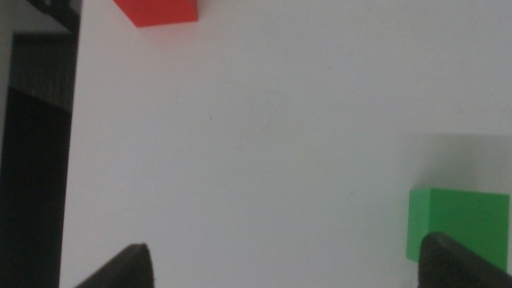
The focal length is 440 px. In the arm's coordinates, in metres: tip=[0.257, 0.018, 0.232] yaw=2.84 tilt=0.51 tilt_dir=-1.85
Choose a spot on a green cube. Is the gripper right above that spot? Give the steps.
Green cube: at (460, 227)
Going straight down, the gripper lands at: (288, 241)
Error right in the picture ≈ 0.108 m
Error up in the picture ≈ 0.007 m
Picture right, in the arm's axes = (cos(yaw), sin(yaw)) = (cos(2.84), sin(2.84)) = (-0.955, 0.297)
Picture up, in the arm's axes = (-sin(yaw), cos(yaw)) = (-0.297, -0.955)
Move = error right × picture right + error up × picture up = 0.108 × (-0.955, 0.297) + 0.007 × (-0.297, -0.955) = (-0.105, 0.025) m
New position = tip + move = (0.257, 0.018) + (-0.105, 0.025) = (0.152, 0.043) m
Distance to move = √((-0.105)² + 0.025²) = 0.108 m
Lined up (within 0.02 m)? 0.108 ≥ 0.02, so no
